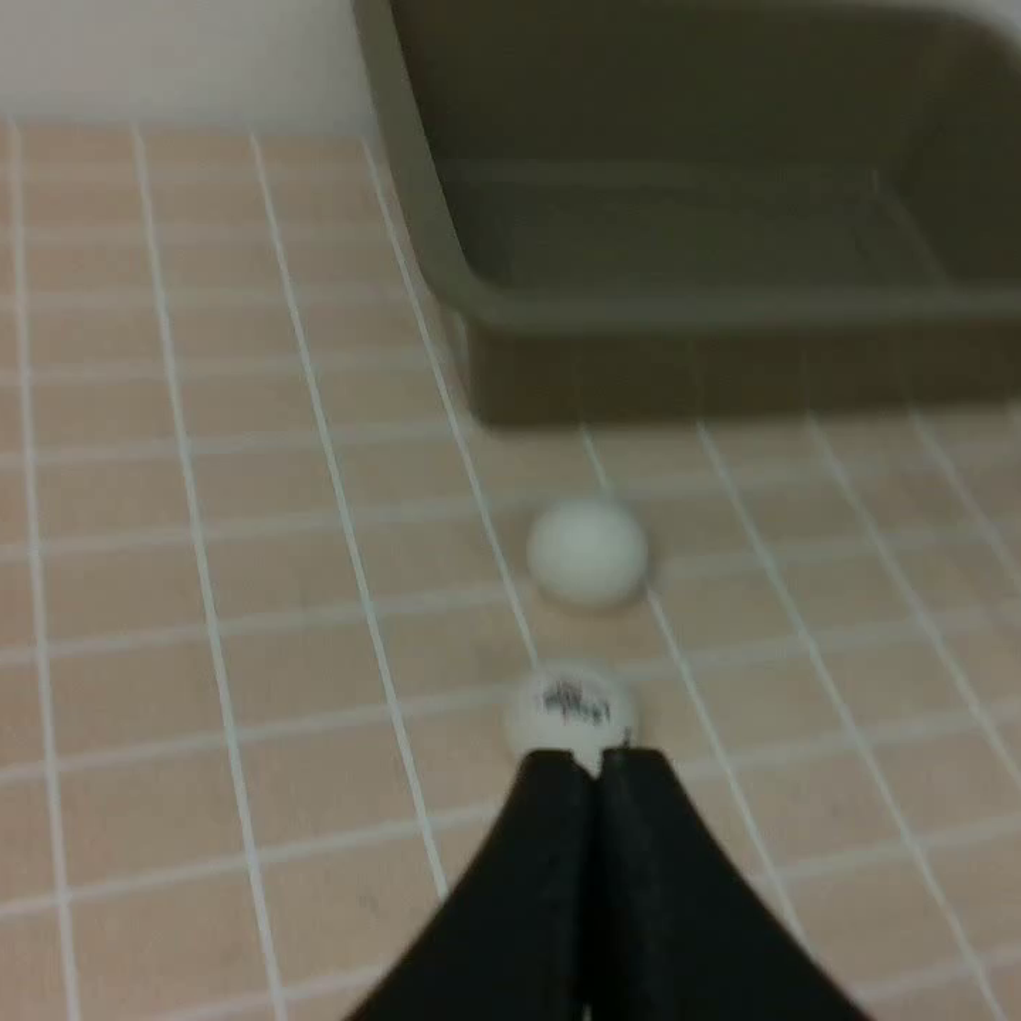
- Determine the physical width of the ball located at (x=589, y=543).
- Just about 4 cm.
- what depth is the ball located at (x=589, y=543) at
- The ball located at (x=589, y=543) sits about 42 cm away.
